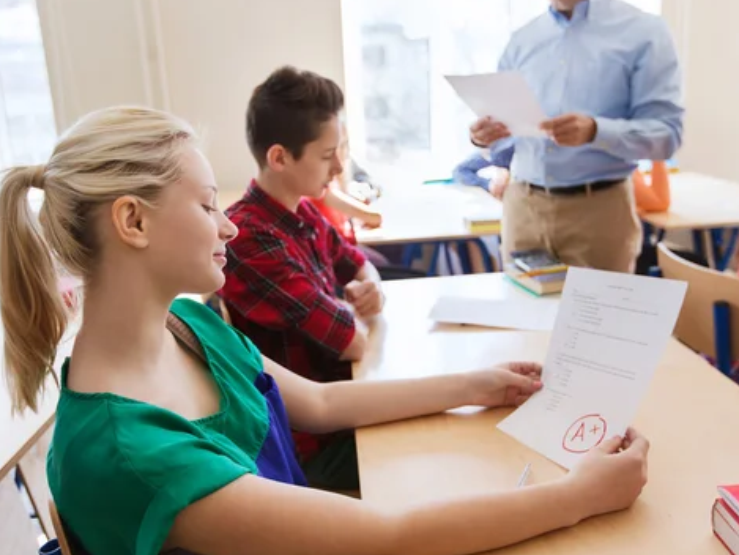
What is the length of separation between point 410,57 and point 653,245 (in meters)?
1.54

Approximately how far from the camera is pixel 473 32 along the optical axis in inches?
141

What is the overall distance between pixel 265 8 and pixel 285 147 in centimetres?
218

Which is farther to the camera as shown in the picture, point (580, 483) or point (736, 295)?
point (736, 295)

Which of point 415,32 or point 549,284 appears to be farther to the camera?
point 415,32

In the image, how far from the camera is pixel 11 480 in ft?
5.58

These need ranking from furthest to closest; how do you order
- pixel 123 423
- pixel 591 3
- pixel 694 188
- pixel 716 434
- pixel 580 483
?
pixel 694 188, pixel 591 3, pixel 716 434, pixel 580 483, pixel 123 423

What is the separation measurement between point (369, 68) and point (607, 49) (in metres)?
1.73

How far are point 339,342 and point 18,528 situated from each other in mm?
937

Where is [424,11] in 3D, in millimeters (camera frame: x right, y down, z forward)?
(284, -1367, 3539)

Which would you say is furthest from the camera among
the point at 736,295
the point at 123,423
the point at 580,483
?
the point at 736,295

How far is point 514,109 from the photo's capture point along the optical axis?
6.06 ft

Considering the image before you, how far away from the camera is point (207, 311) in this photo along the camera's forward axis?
104cm

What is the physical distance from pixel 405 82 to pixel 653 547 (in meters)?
3.15

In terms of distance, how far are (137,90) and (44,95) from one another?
21.0 inches

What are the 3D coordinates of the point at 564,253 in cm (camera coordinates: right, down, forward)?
(65, -8, 228)

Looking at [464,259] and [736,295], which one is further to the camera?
[464,259]

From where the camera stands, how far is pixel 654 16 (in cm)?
213

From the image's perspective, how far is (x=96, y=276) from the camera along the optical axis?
81cm

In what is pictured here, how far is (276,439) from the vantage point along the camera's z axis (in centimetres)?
95

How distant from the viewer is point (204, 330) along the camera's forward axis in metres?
1.00

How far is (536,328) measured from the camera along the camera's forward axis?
150cm

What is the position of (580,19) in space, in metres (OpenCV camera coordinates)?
(0.66, -0.80, 2.15)
